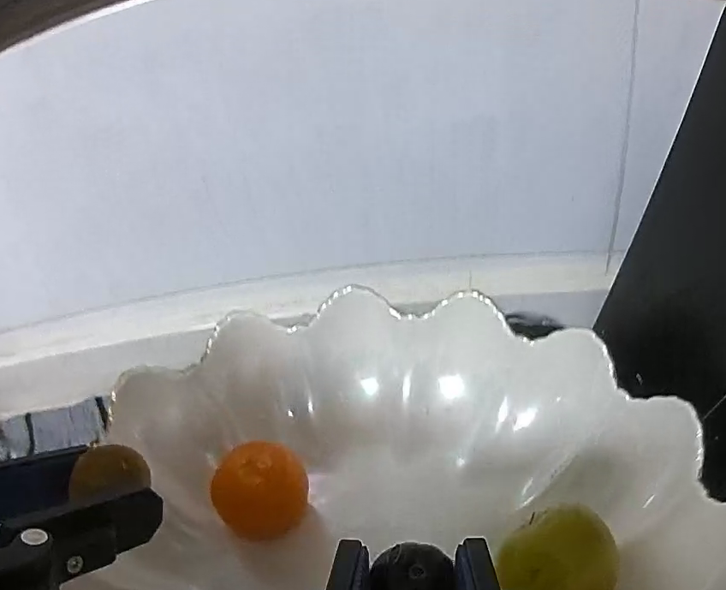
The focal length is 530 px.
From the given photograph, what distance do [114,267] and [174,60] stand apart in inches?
5.35

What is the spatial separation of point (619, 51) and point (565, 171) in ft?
0.273

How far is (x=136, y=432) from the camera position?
0.749 ft

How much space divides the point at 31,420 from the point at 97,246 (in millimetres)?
133

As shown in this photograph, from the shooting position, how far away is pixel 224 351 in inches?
10.31

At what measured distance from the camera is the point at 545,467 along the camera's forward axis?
0.733 ft

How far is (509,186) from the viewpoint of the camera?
302 mm

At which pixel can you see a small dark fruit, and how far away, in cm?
(413,586), 10.4 cm

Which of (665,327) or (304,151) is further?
(304,151)

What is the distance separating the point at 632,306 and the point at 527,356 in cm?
6.8

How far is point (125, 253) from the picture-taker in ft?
1.018

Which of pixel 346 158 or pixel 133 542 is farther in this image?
pixel 346 158

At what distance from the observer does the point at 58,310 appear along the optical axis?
0.326m

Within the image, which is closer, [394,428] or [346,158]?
[394,428]

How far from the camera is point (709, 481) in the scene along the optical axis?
7.10 inches

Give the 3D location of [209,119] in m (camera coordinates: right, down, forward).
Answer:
(-0.084, -0.100, 0.273)

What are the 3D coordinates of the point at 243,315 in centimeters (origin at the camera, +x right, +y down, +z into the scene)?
(-6.1, 0.9, 26.9)

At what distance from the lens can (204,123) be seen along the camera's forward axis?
0.898 feet
